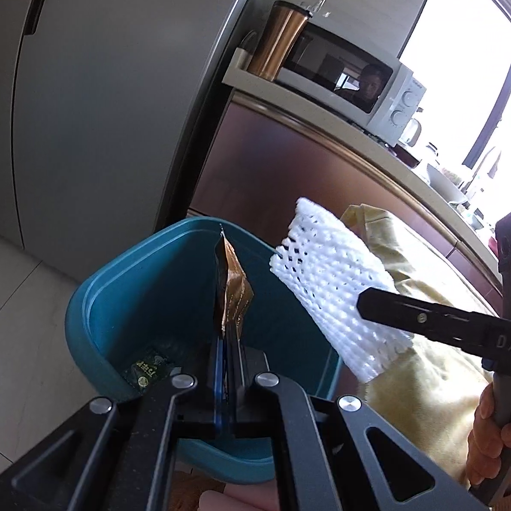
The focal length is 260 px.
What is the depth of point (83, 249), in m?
0.724
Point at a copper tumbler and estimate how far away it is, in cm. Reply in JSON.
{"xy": [277, 40], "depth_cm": 40.6}
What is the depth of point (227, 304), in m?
0.125
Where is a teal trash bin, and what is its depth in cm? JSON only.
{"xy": [155, 290], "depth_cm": 26.6}
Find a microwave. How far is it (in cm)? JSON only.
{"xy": [334, 68], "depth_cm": 52.0}
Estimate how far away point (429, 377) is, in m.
0.142
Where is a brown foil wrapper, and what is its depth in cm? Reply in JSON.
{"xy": [234, 292], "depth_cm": 13.0}
